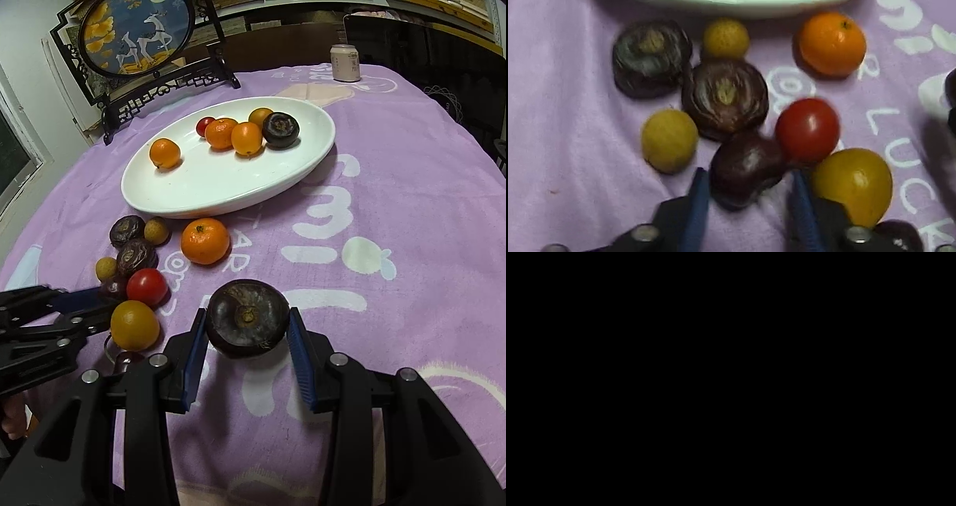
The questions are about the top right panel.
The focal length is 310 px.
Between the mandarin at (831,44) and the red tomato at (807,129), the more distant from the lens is the mandarin.
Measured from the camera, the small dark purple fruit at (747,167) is 11.3cm away.
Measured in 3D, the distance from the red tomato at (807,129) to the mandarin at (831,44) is 5.4cm.
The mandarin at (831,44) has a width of 3.8cm.
